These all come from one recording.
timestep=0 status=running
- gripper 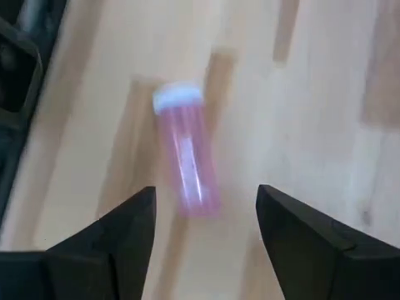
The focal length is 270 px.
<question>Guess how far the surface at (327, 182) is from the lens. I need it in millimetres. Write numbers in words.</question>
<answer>one hundred forty-six millimetres</answer>
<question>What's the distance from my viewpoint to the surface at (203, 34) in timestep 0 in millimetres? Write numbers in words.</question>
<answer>one hundred fifty-nine millimetres</answer>
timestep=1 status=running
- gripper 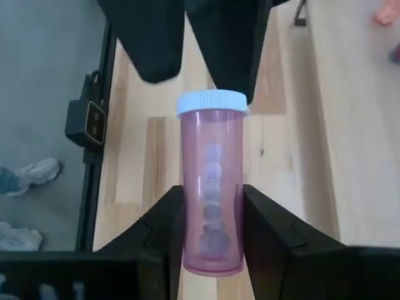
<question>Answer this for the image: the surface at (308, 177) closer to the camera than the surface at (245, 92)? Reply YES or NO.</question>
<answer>NO</answer>
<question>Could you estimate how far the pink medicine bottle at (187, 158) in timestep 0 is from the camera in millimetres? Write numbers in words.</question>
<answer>one hundred forty-four millimetres</answer>
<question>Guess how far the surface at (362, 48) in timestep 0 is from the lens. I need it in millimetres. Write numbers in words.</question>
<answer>one hundred fifty-four millimetres</answer>
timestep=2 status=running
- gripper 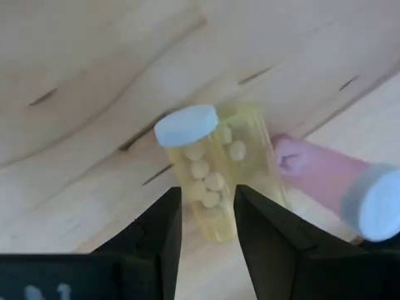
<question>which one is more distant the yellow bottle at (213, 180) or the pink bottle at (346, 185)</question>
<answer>the yellow bottle</answer>
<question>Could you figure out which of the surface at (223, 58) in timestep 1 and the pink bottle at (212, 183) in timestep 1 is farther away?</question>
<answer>the surface at (223, 58) in timestep 1</answer>
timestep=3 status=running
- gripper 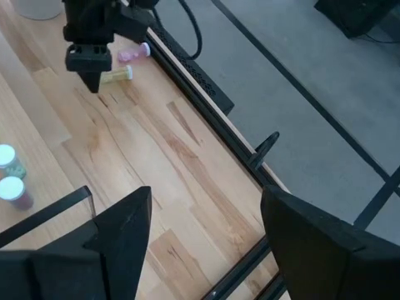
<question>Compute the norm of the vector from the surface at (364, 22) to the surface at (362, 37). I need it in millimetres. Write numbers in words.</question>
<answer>two hundred twenty-five millimetres</answer>
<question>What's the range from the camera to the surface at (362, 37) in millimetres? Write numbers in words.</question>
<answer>two thousand six hundred twenty-five millimetres</answer>
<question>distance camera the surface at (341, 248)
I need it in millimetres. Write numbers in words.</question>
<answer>sixty-two millimetres</answer>
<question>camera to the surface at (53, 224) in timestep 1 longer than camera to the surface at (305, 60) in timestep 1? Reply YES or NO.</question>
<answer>YES</answer>
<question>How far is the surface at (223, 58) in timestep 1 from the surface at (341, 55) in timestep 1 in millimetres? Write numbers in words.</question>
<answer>two hundred fifty-three millimetres</answer>
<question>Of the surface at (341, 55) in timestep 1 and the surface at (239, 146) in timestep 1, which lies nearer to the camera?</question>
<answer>the surface at (239, 146) in timestep 1</answer>
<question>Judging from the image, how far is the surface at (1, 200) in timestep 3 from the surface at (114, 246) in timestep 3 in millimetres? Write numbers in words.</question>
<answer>three hundred fifty-one millimetres</answer>
